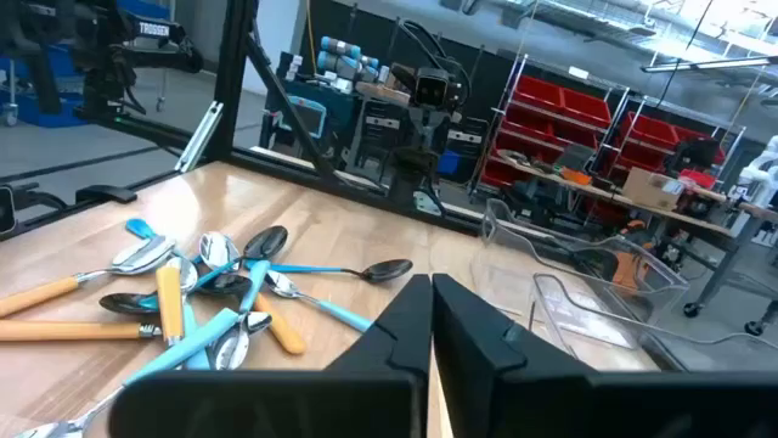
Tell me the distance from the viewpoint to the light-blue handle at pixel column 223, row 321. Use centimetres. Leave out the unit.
30.8
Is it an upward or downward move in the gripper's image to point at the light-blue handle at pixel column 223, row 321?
down
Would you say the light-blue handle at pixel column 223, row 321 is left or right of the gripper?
left
